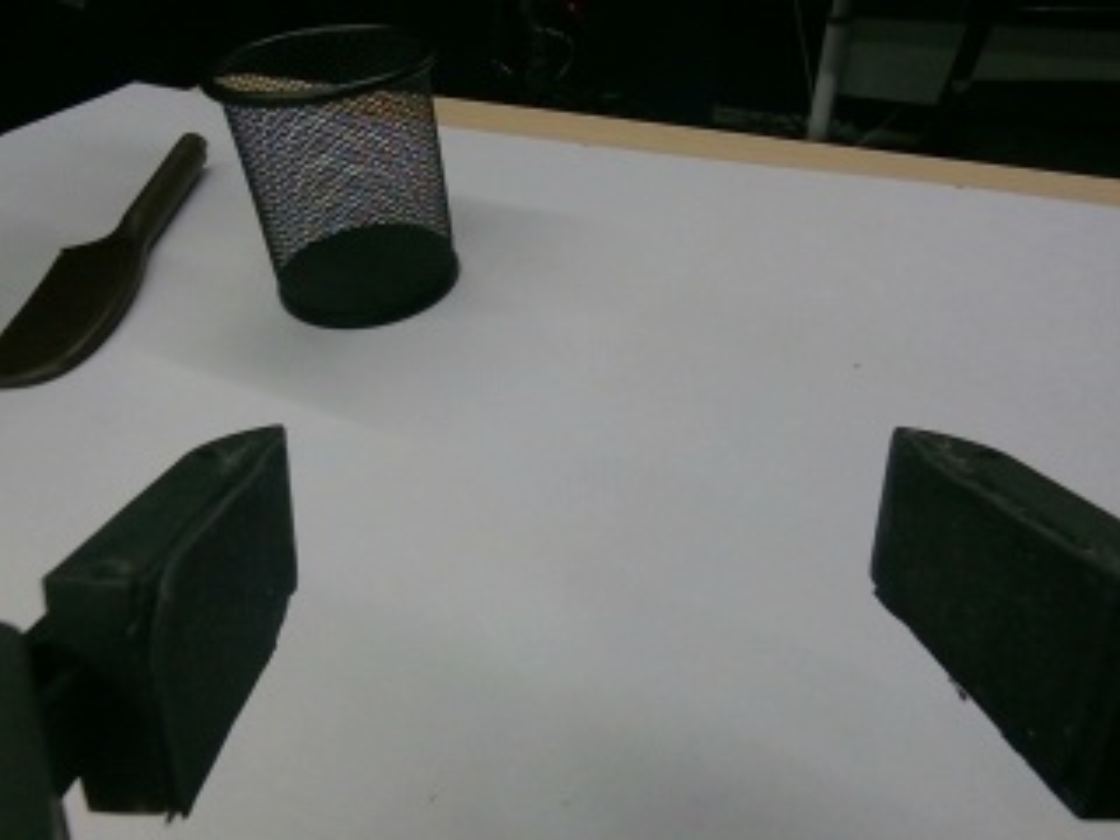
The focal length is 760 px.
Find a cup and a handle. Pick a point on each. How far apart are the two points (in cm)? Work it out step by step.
Cup: pixel (320, 92), depth ≈ 25.7 cm
Handle: pixel (148, 215), depth ≈ 39.4 cm
Gap across the image ≈ 12.5 cm
Depth gap = 39.4 - 25.7 = 13.7 cm
Straight-line distance = sqrt(gap across the image^2 + depth gap^2) = sqrt(12.5^2 + 13.7^2) = 18.5 cm
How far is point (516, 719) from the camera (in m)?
0.190
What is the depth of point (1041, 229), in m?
0.342
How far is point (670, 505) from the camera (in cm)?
23.8
